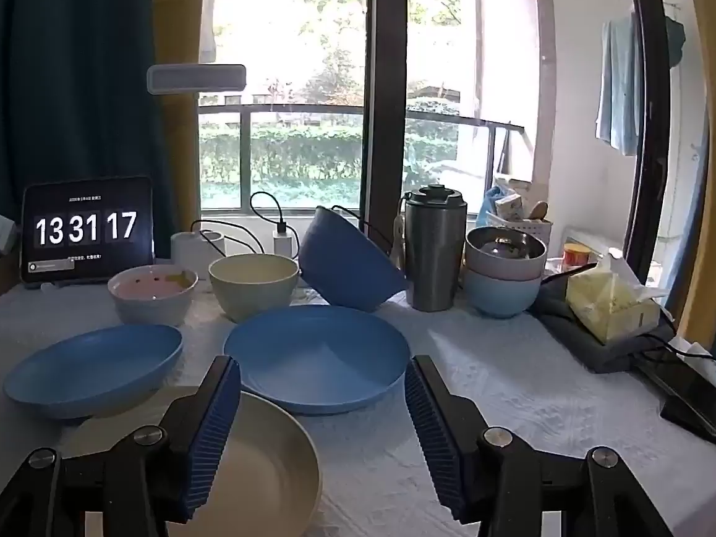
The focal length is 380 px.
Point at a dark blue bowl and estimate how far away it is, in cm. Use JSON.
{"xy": [342, 264], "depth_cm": 45.3}
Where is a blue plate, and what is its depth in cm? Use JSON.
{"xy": [311, 359], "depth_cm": 40.2}
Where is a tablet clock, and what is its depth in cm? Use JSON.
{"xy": [85, 230], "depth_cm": 54.8}
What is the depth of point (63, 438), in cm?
24.8
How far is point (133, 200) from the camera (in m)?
0.590
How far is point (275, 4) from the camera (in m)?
1.566
